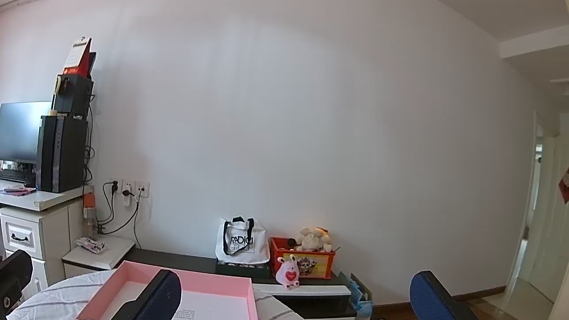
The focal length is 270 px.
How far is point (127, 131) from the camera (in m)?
1.226
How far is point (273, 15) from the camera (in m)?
1.312
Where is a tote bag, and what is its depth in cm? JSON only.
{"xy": [241, 242], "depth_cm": 131.9}
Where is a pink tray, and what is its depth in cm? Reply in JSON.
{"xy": [216, 312], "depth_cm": 43.9}
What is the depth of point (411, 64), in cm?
154.9
